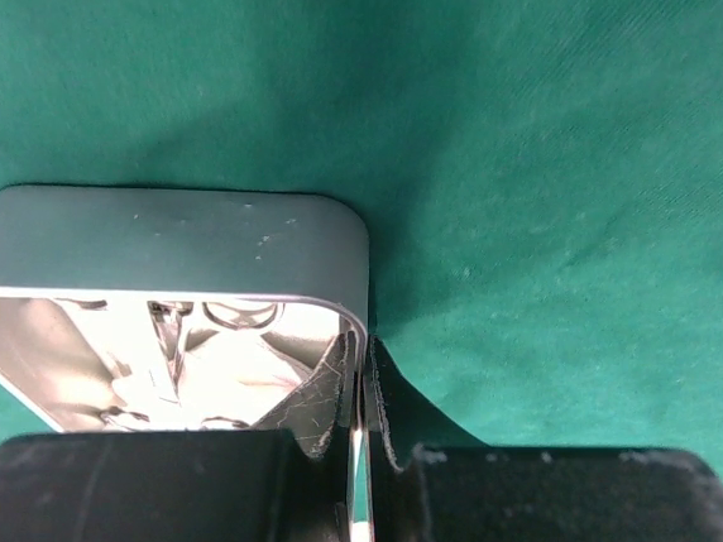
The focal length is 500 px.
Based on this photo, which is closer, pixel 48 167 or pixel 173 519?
pixel 173 519

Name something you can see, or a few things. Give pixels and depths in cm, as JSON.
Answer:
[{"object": "steel tray", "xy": [180, 236], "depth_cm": 10.2}, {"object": "green drape", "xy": [559, 167], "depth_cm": 9.8}]

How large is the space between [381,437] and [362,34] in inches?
2.47

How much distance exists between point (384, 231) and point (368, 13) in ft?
0.164

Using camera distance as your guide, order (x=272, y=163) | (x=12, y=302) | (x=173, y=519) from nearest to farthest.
(x=173, y=519) < (x=272, y=163) < (x=12, y=302)

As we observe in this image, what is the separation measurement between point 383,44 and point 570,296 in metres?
0.085

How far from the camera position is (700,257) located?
0.116 meters

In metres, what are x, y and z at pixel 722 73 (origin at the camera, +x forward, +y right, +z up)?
(0.080, 0.059, 0.032)

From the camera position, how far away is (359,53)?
82 millimetres

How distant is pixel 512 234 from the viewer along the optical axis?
0.114 meters

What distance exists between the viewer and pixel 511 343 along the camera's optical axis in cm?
15.3

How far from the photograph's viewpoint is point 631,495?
1.20 inches

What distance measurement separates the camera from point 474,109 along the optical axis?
3.49 inches

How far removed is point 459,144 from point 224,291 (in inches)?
2.07

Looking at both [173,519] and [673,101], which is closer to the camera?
[173,519]

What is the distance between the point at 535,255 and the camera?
12.0 centimetres

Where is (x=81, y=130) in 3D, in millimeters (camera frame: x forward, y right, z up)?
(97, -55, 27)

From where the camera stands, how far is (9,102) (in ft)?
0.306
